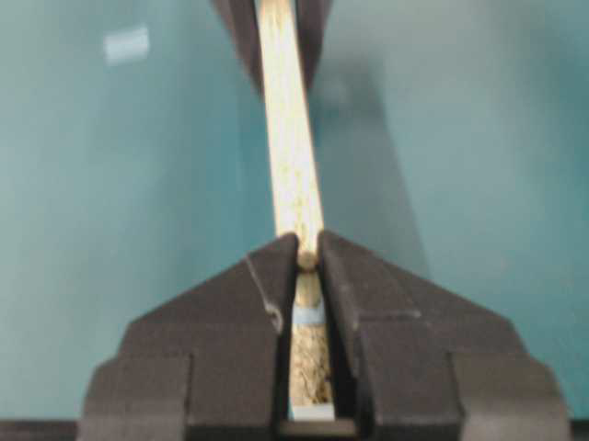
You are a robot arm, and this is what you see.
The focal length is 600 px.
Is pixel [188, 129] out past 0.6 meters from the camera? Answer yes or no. No
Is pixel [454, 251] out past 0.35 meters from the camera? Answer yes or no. No
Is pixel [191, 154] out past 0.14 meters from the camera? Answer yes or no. Yes
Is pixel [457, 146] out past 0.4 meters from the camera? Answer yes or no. No
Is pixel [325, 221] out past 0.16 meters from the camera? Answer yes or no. Yes
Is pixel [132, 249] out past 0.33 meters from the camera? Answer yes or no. No
